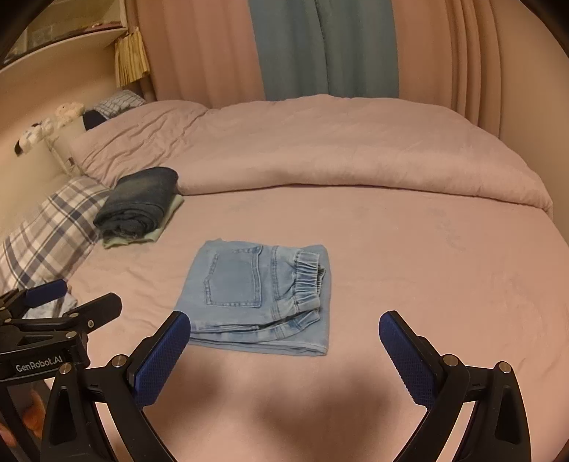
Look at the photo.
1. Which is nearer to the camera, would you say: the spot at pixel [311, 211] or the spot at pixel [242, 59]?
The spot at pixel [311, 211].
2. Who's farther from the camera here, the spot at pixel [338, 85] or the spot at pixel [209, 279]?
The spot at pixel [338, 85].
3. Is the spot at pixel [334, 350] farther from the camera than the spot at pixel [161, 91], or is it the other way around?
The spot at pixel [161, 91].
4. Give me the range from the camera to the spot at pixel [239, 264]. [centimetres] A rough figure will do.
About 33 cm.
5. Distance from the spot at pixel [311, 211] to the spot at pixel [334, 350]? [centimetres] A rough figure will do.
About 29 cm.
